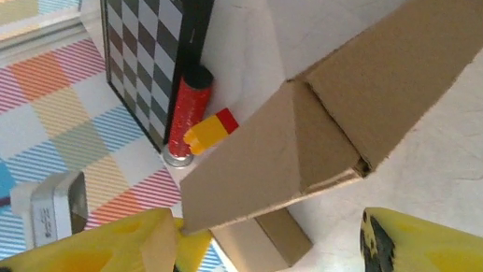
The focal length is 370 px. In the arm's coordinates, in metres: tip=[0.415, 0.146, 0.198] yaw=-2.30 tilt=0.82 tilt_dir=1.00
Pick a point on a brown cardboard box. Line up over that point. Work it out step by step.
Brown cardboard box: at (334, 120)
Going straight down, the gripper lands at: (451, 72)
Error right in the picture ≈ -0.013 m
Error up in the picture ≈ 0.003 m
Picture right, in the arm's axes = (cos(yaw), sin(yaw)) = (cos(-2.30), sin(-2.30)) = (-0.666, -0.746)
Picture up, in the arm's axes = (-sin(yaw), cos(yaw)) = (0.746, -0.666)
Move = error right · picture right + error up · picture up = -0.013 · (-0.666, -0.746) + 0.003 · (0.746, -0.666) = (0.011, 0.008) m
Goal = tip + move = (0.415, 0.146) + (0.011, 0.008) = (0.426, 0.154) m
Distance to move = √(0.011² + 0.008²) = 0.014 m
Lined up to begin with (within 0.02 m)? 0.014 < 0.02, so yes
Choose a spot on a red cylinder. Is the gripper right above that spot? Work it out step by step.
Red cylinder: at (193, 96)
Going straight down, the gripper lands at: (451, 72)
Error right in the picture ≈ -0.294 m
Error up in the picture ≈ -0.177 m
Picture right, in the arm's axes = (cos(yaw), sin(yaw)) = (cos(-2.30), sin(-2.30)) = (-0.666, -0.746)
Picture up, in the arm's axes = (-sin(yaw), cos(yaw)) = (0.746, -0.666)
Move = error right · picture right + error up · picture up = -0.294 · (-0.666, -0.746) + (-0.177) · (0.746, -0.666) = (0.064, 0.337) m
Goal = tip + move = (0.415, 0.146) + (0.064, 0.337) = (0.479, 0.483) m
Distance to move = √(0.064² + 0.337²) = 0.343 m
Lined up (within 0.02 m)? 0.343 ≥ 0.02, so no
